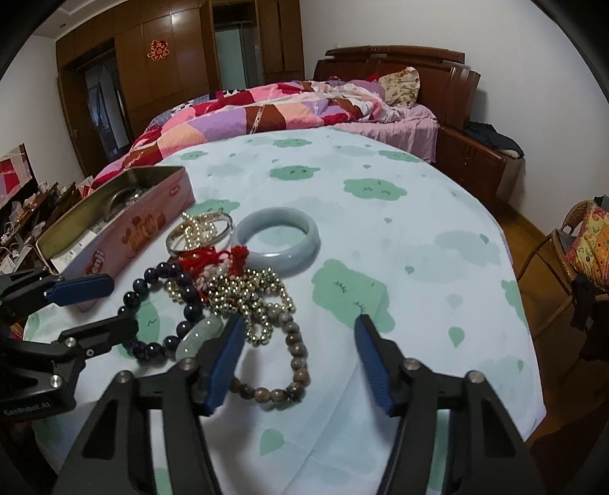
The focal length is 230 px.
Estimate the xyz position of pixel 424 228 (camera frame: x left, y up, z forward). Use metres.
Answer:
(-0.116, 0.029, 0.189)

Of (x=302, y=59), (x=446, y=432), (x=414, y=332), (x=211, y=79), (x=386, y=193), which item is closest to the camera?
(x=446, y=432)

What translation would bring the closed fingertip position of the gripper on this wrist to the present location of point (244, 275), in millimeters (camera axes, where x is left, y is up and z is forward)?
(39, 25, 37)

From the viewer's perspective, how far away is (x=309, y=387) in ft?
0.351

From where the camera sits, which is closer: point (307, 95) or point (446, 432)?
point (446, 432)

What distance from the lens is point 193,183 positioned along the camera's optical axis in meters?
0.308

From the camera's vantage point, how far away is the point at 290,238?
7.98 inches

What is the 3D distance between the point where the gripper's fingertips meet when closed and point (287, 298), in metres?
0.027

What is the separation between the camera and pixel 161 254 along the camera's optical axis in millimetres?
200

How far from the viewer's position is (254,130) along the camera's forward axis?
89.1 centimetres

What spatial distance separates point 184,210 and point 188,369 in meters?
0.234

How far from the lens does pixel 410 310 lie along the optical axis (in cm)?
13.3

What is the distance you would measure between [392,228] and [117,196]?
37.0 cm

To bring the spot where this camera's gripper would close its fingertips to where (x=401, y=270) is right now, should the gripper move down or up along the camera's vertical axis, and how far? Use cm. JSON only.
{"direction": "up", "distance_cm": 2.8}

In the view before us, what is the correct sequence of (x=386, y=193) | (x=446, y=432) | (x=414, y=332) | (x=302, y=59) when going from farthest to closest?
(x=302, y=59), (x=386, y=193), (x=414, y=332), (x=446, y=432)

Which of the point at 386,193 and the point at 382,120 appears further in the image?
the point at 382,120

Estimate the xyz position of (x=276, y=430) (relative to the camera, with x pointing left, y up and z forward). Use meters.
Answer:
(0.010, -0.082, 0.090)

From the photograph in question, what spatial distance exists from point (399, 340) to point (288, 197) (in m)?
0.188

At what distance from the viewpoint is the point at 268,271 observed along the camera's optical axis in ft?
0.550

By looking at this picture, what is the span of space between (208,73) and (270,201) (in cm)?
340.2

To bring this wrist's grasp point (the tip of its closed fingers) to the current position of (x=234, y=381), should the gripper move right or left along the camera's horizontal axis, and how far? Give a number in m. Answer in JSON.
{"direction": "left", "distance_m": 0.034}

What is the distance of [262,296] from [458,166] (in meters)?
1.560

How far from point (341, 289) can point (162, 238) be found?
190 mm

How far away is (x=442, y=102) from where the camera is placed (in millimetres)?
1099

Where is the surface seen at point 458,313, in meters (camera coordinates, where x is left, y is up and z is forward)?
(-0.105, -0.035, 0.123)

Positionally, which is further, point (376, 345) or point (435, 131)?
point (435, 131)

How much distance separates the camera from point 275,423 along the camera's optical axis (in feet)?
0.305
